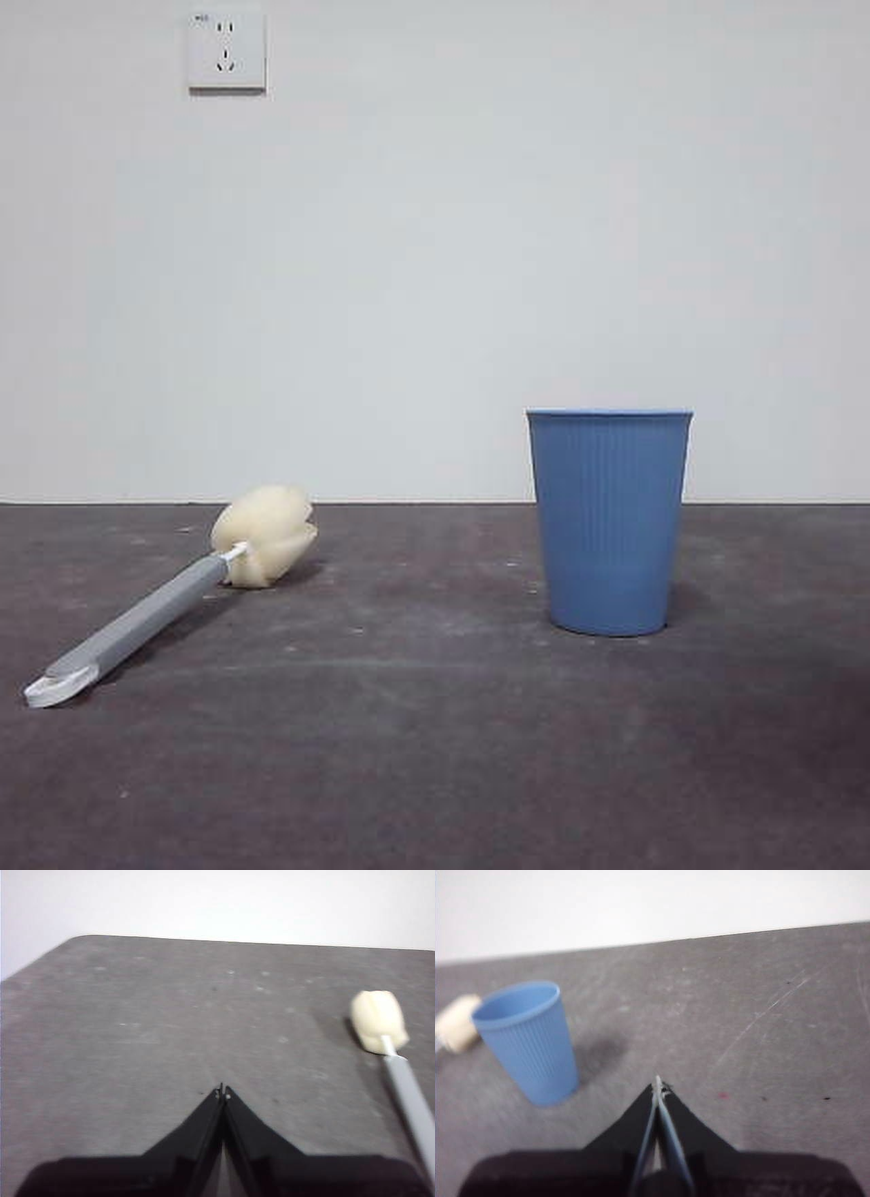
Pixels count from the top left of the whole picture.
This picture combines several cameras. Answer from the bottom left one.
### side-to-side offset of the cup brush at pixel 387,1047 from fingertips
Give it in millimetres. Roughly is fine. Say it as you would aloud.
one hundred eighty-five millimetres right

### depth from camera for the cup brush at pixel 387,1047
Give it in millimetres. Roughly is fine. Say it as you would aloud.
three hundred forty-seven millimetres

